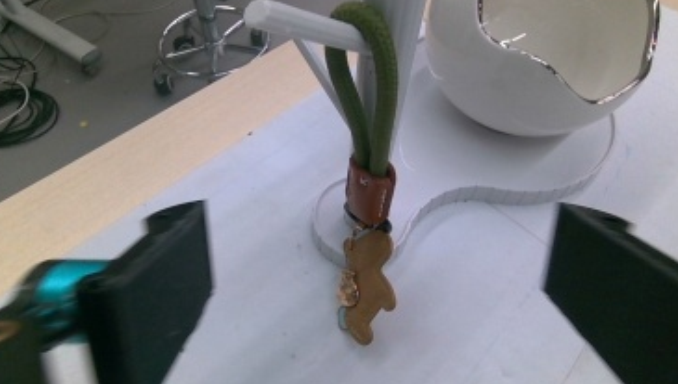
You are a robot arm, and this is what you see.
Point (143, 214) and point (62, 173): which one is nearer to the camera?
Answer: point (143, 214)
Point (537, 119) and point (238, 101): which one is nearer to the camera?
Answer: point (537, 119)
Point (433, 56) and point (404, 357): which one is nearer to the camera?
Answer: point (404, 357)
